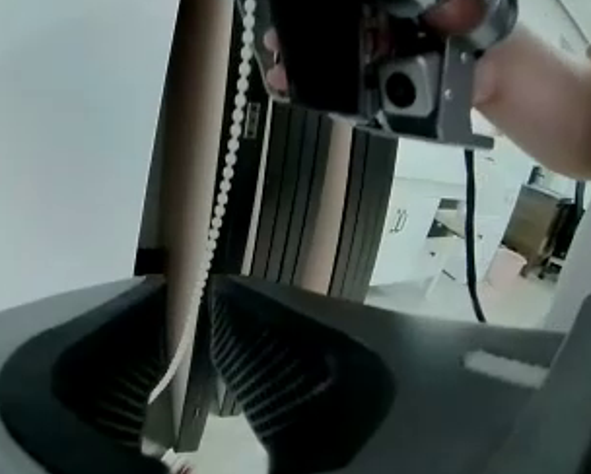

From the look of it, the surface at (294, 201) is 608 millimetres from the camera.
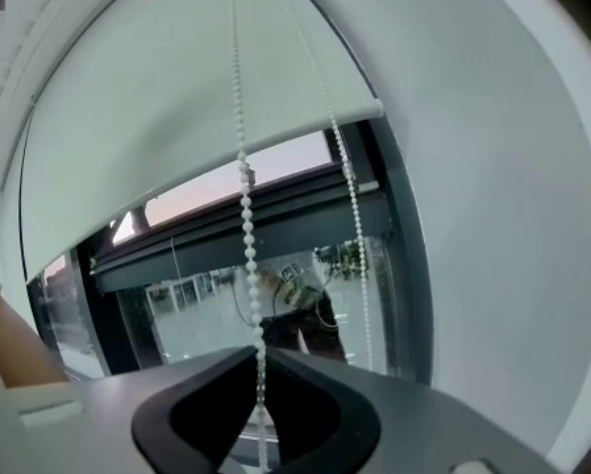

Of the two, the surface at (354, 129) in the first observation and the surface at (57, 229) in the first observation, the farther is the surface at (354, 129) in the first observation.
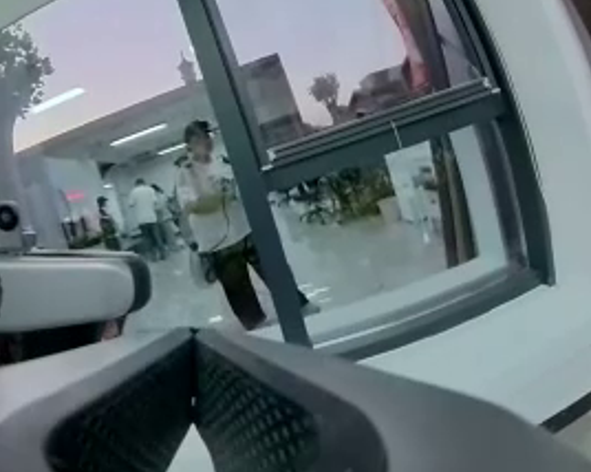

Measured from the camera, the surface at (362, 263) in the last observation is 1293 millimetres away.
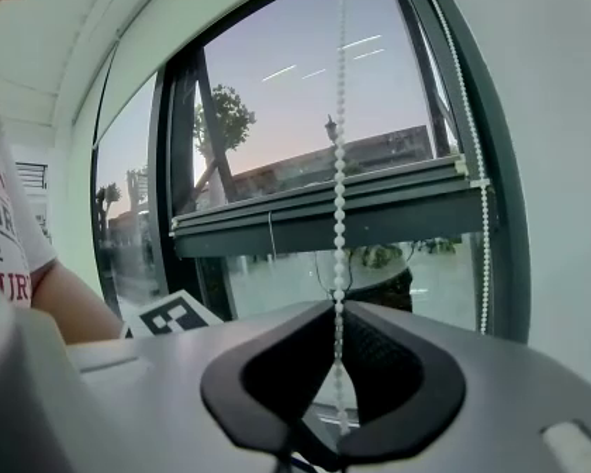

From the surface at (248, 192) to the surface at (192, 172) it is 283 millimetres.
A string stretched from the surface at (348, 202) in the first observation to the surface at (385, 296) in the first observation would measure 1296 millimetres.
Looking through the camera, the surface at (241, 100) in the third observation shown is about 927 millimetres away.
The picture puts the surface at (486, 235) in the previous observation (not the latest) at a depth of 1349 millimetres.
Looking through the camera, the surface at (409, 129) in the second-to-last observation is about 1011 millimetres away.
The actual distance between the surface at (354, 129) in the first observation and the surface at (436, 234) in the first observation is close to 1376 millimetres.
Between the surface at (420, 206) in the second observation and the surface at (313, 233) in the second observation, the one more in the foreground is the surface at (420, 206) in the second observation.
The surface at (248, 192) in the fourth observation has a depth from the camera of 556 millimetres.
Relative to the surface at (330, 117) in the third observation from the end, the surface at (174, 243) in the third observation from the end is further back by 202 millimetres.
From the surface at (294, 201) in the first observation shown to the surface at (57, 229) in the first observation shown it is 436 millimetres.
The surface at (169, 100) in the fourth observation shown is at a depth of 625 millimetres.
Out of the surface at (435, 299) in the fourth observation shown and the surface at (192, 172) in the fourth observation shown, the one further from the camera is the surface at (192, 172) in the fourth observation shown.
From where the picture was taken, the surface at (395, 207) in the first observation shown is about 1439 millimetres away.
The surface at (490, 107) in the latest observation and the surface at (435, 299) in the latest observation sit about 452 millimetres from each other.
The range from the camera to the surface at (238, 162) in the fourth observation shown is 566 millimetres.
